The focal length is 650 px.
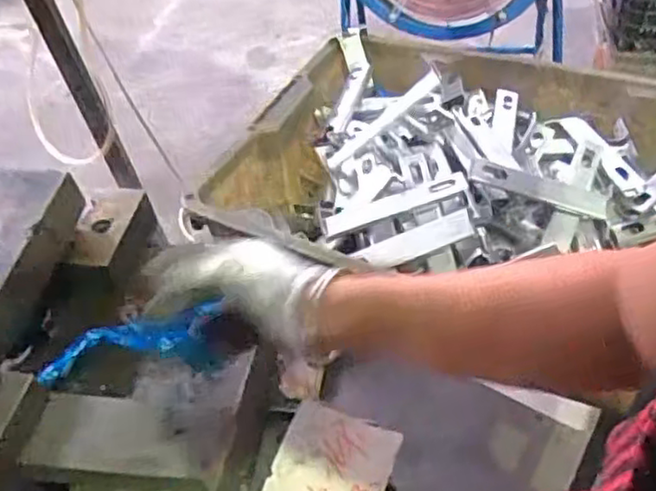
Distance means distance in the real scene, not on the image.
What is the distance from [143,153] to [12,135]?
61.7 centimetres

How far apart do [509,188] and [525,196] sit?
22 mm

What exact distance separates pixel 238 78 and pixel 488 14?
966 millimetres

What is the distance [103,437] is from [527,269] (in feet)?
1.000

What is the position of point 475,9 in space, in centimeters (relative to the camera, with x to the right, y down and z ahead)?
(32.4, -52.1, 136.6)

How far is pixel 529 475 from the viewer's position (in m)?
1.210

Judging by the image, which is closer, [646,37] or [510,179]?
[510,179]

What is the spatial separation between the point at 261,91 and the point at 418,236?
1.539 metres

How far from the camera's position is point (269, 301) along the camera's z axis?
0.417m

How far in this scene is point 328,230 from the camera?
0.694 metres

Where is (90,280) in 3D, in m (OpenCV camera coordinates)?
(-0.190, 0.027, 0.563)

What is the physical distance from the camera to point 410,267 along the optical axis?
671 millimetres

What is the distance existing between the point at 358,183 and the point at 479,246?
182 mm

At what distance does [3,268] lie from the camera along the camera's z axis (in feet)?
1.589

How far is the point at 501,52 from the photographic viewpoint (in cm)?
175.1

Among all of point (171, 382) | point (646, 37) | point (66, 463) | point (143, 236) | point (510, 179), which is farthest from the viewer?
point (646, 37)

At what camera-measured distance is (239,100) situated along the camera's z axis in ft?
6.830

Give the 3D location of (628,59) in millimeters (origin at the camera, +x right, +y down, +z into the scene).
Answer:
(777, -479, 1571)

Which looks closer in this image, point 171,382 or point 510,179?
point 171,382

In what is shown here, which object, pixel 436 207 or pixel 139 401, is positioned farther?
pixel 436 207

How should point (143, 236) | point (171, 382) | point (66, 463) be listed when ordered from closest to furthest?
point (66, 463)
point (171, 382)
point (143, 236)

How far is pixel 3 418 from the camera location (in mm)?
462

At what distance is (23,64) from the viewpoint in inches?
93.65
